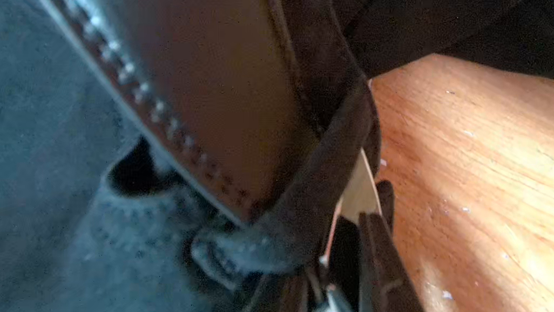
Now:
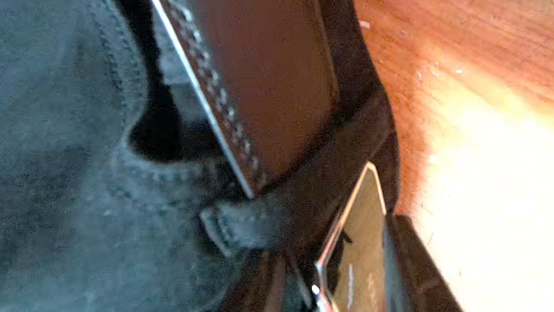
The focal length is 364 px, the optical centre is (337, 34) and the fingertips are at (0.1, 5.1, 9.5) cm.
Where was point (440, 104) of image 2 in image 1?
[450, 240]
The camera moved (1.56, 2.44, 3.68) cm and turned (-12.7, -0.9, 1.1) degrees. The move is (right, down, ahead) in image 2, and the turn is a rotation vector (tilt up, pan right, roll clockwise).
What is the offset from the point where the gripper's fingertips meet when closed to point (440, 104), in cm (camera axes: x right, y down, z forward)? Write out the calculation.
In image 1: (450, 240)
Lens distortion: small, but non-square pixels can throw off triangulation
Depth ≈ 16.7 cm
Right of the camera ≈ 4.8 cm
Down from the camera ≈ 3.0 cm
Offset = (right, down, depth) - fingertips = (4.8, 3.0, 16.7) - (0.1, 5.1, 9.5) = (4.7, -2.1, 7.2) cm
Is that point where the fingertips would close? no
